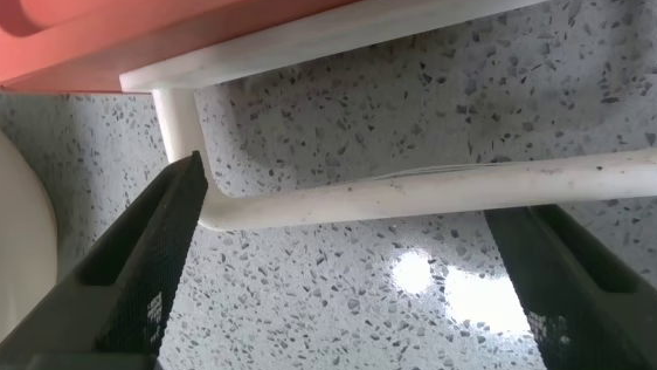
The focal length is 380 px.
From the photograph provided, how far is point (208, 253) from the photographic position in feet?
0.59

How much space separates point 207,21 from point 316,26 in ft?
0.08

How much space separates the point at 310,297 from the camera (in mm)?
167

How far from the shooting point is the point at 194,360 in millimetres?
196

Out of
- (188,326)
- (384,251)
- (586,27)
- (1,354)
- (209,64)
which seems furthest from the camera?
(188,326)

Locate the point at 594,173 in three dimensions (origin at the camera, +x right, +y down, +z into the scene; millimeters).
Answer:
(61, -3, 89)

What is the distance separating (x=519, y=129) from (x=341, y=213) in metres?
0.07

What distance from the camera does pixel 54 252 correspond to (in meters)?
0.18

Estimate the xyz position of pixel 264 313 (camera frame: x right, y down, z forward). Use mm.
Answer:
(-30, 60, 176)

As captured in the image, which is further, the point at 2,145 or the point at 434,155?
the point at 2,145

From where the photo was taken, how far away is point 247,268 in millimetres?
174

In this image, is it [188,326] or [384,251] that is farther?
[188,326]

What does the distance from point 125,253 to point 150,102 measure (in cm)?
11.1

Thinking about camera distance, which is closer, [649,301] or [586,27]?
[649,301]

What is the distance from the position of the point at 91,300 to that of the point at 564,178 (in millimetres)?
104

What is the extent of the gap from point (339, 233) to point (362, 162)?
0.103 feet

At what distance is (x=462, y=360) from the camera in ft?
0.50

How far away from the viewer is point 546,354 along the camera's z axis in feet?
0.29

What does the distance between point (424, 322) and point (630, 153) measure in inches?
3.75

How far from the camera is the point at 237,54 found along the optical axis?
9.6 centimetres

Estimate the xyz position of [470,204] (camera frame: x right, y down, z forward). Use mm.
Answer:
(36, 5, 98)

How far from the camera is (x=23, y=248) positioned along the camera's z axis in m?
0.15

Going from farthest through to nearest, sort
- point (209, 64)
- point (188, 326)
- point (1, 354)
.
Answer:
1. point (188, 326)
2. point (209, 64)
3. point (1, 354)
